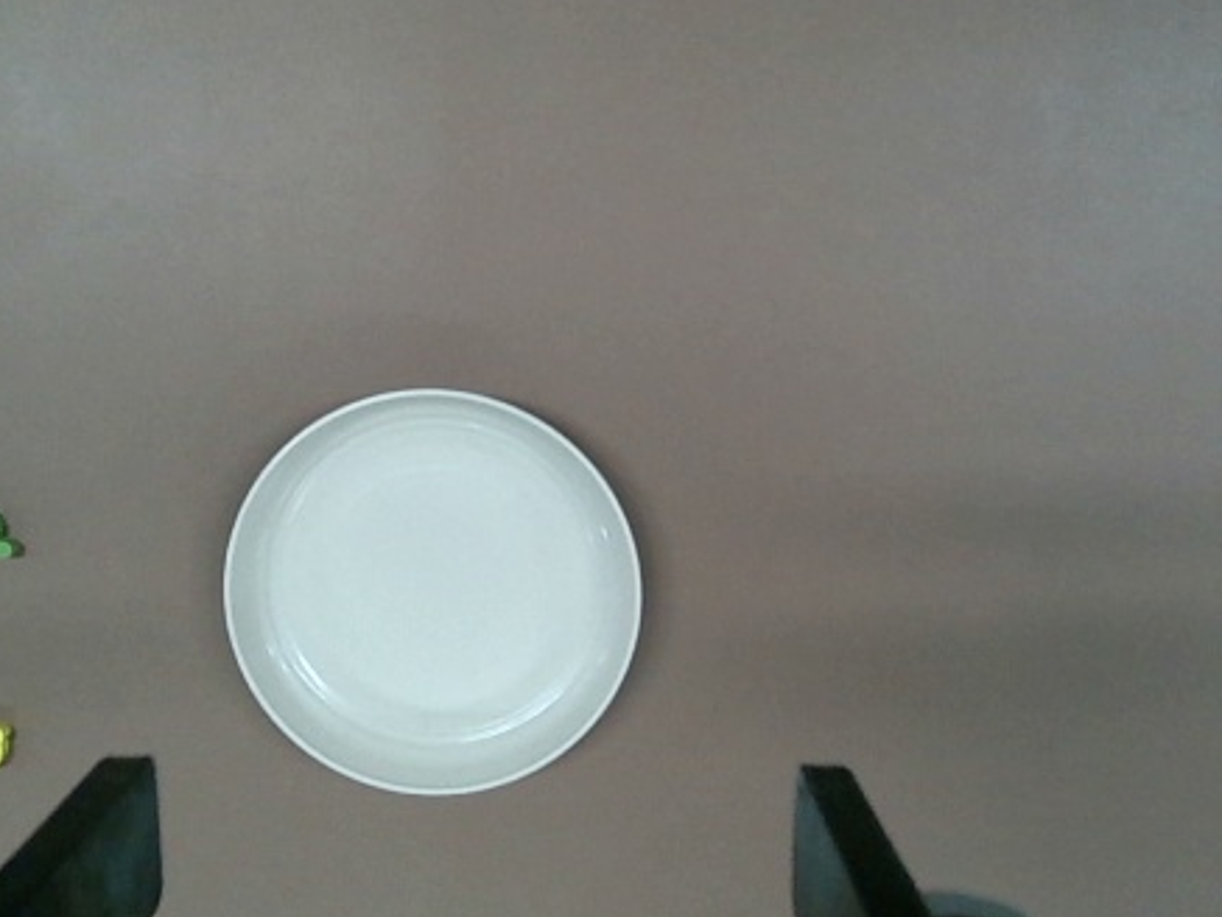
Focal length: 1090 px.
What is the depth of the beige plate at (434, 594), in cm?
52.0
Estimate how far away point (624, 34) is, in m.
0.506
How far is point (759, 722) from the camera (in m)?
0.540
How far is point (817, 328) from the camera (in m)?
0.518
